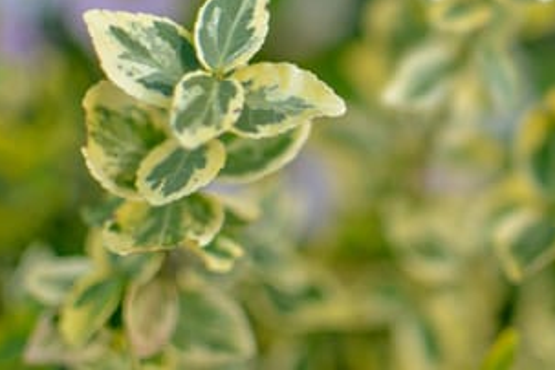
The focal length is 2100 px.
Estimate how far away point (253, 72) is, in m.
0.336
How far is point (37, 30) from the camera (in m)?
0.539
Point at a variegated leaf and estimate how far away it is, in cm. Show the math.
Position in the image: (118, 136)
Edge pixels: (114, 85), (123, 196)
Span in the image = √((123 - 114)² + (196 - 85)²) = 111 px
Actual span ≈ 1.9 cm
Distance = focal length × actual span / span in the image = 2100 × 1.9 / 111 = 35.9 cm
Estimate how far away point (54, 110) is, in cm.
45.6
